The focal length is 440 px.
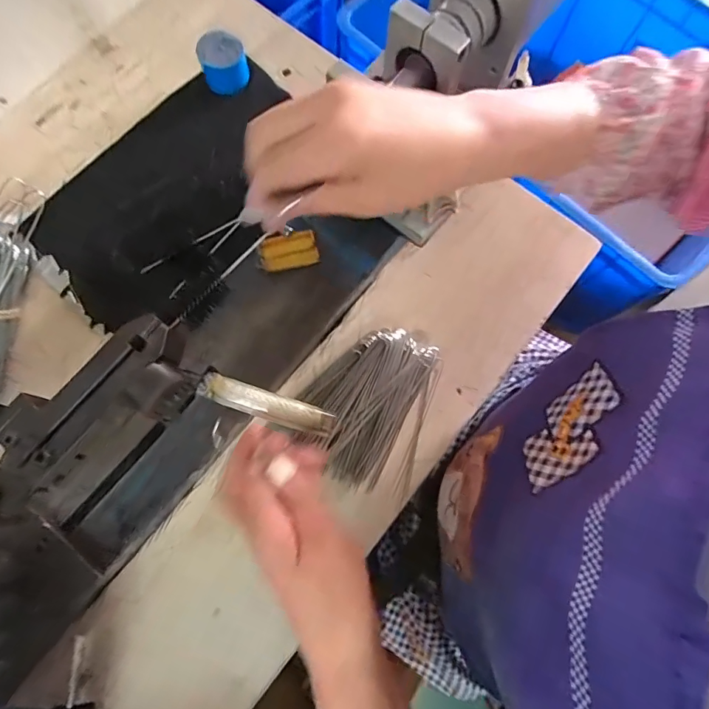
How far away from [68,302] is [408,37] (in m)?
0.39

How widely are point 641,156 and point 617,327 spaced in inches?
4.00

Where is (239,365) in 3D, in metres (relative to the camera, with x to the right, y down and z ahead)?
(-0.102, 0.010, 0.392)

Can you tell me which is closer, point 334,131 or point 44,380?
point 334,131

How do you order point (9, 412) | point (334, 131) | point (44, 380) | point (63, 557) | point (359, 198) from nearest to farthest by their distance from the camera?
point (334, 131)
point (359, 198)
point (9, 412)
point (63, 557)
point (44, 380)

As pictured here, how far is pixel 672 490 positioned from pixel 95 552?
15.31 inches

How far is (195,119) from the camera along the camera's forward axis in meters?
0.49

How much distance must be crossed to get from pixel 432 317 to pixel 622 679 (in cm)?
33.5

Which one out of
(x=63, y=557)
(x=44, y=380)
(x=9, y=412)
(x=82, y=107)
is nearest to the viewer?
(x=9, y=412)

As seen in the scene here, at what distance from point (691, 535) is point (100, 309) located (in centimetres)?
46.8

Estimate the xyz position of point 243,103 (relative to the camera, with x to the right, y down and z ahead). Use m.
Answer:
(-0.125, -0.282, 0.495)

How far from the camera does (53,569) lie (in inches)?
13.35

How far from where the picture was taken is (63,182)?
464 millimetres

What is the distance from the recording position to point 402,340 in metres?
0.44

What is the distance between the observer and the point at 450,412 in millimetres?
432

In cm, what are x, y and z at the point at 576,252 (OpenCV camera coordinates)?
(23.8, -10.9, 47.1)

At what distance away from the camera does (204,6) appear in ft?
1.70

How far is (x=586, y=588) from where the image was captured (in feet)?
0.59

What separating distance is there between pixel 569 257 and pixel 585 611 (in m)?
0.39

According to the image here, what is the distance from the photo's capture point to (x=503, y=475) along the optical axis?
275 mm

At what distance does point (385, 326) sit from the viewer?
1.462ft

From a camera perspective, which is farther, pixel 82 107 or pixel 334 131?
pixel 82 107

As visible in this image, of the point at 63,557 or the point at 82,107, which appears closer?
the point at 63,557
